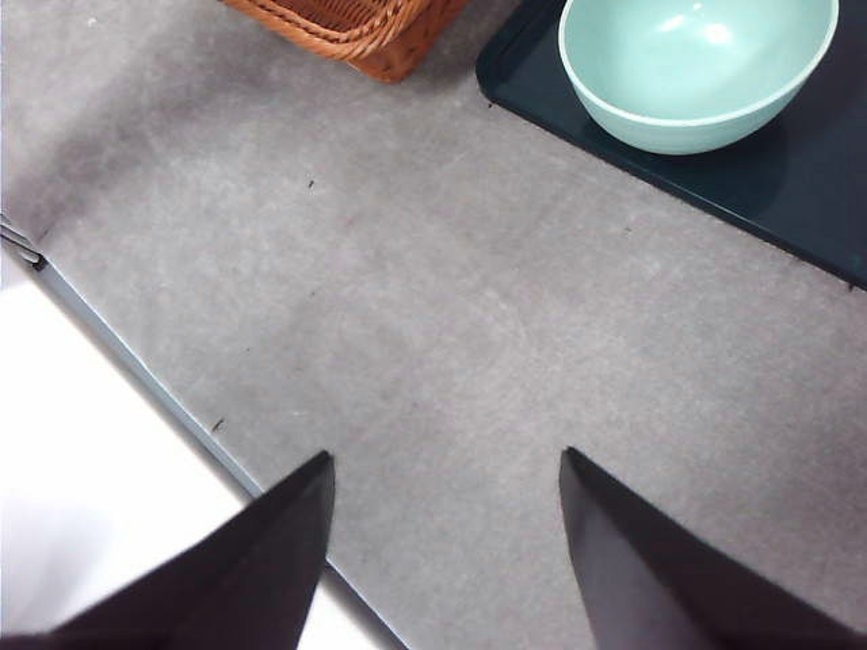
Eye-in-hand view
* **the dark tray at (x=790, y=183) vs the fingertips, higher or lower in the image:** higher
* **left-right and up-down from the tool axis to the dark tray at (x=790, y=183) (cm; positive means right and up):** [16.9, 2.7]
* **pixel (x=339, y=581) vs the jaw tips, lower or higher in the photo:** lower
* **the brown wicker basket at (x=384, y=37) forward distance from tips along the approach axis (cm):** 26.1
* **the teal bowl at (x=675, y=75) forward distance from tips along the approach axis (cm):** 25.9
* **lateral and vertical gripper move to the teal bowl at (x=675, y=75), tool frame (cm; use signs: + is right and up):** [12.6, 7.7]
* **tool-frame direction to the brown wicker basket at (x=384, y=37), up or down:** up
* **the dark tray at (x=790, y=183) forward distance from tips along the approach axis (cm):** 20.0
